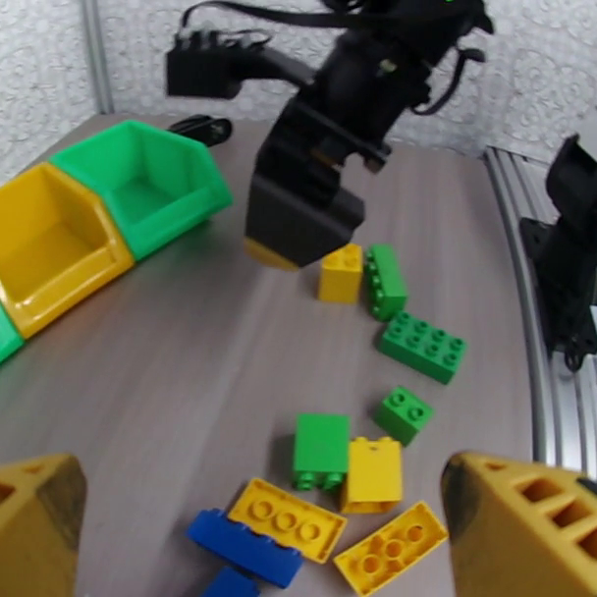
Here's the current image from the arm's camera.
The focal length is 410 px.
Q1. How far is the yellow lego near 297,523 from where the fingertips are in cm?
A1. 15 centimetres.

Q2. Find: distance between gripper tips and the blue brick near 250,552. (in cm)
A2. 13 centimetres.

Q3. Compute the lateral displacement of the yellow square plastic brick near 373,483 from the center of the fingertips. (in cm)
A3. Right: 7 centimetres.

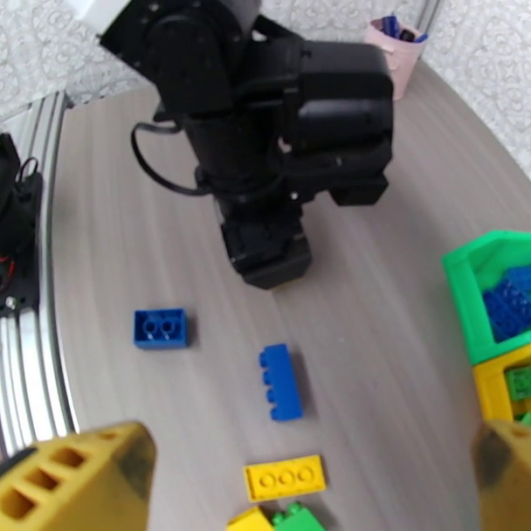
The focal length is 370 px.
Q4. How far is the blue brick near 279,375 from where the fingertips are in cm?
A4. 20 centimetres.

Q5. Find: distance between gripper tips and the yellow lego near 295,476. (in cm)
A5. 21 centimetres.

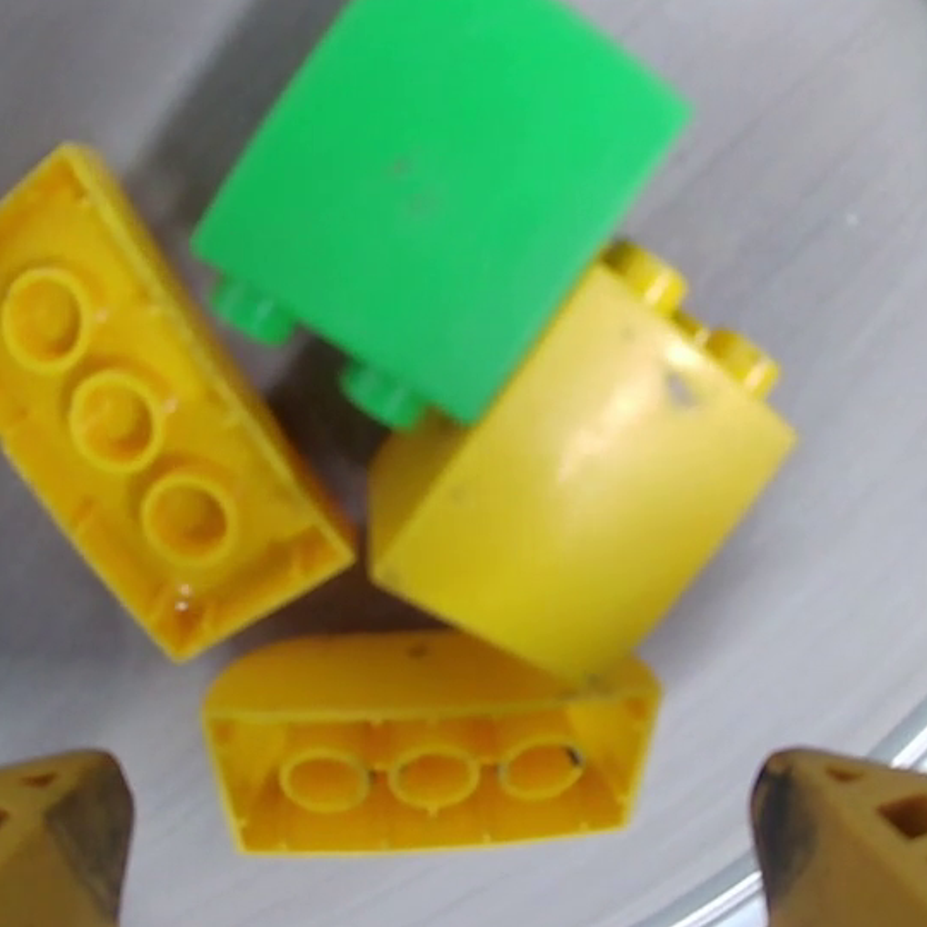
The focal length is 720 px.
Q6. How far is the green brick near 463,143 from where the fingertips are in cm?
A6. 8 centimetres.

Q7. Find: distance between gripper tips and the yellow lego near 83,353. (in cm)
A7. 8 centimetres.

